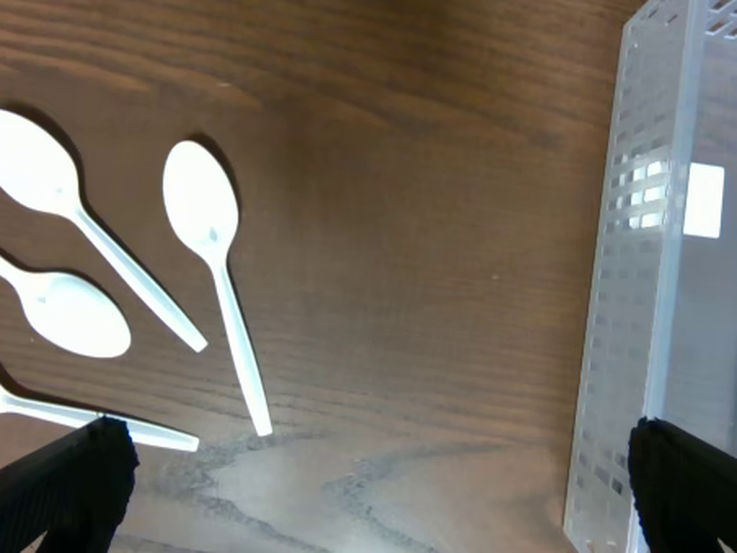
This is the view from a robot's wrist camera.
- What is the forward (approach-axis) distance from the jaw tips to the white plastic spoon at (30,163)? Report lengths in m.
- 0.209 metres.
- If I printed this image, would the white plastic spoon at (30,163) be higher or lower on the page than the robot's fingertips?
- Higher.
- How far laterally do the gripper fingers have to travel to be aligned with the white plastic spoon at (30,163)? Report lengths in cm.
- 18.8 centimetres to the left.
